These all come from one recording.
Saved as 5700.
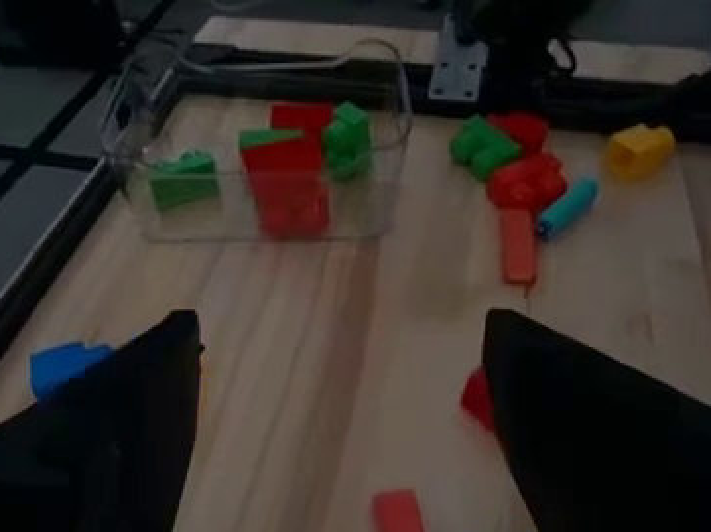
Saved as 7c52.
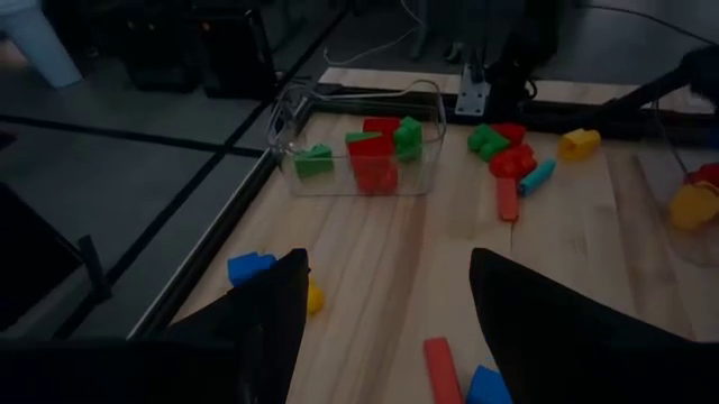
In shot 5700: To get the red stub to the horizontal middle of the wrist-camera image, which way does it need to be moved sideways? left
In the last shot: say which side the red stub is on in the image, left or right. right
